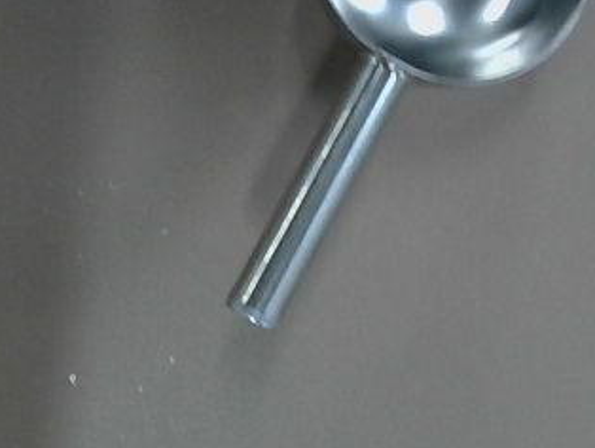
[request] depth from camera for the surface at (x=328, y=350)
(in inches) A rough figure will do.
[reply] around 14 inches
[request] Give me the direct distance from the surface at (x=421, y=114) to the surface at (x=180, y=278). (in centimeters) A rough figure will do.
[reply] around 11 centimeters
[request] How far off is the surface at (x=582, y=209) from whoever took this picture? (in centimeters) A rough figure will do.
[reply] around 35 centimeters
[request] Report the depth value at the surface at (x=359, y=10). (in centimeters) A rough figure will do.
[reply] around 30 centimeters
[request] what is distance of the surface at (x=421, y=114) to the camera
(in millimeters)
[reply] around 339 millimeters
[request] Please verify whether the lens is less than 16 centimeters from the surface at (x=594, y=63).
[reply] no
